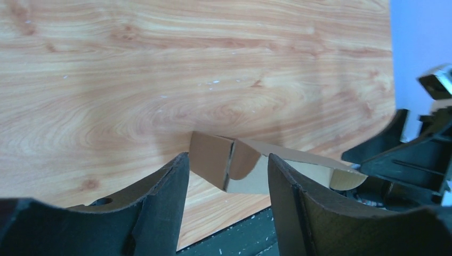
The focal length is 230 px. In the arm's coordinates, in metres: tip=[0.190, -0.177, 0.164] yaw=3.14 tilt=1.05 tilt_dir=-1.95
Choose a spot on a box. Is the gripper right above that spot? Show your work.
Box: pixel (228, 159)
Spot straight below the gripper: (157, 148)
Gap right in the image ≈ 0.042 m
Gap up in the image ≈ -0.009 m
Image right, in the arm's axes = (cos(yaw), sin(yaw)) = (cos(3.14), sin(3.14)) = (-1.000, 0.002)
Image up, in the arm's axes = (-sin(yaw), cos(yaw)) = (-0.002, -1.000)
Move = gap right × image right + gap up × image up = 0.042 × (-1.000, 0.002) + (-0.009) × (-0.002, -1.000) = (-0.042, 0.009) m
Goal = tip + move = (0.190, -0.177) + (-0.042, 0.009) = (0.148, -0.168) m
Length of the move = √((-0.042)² + 0.009²) = 0.043 m
Lined up (within 0.02 m)? 0.043 ≥ 0.02, so no
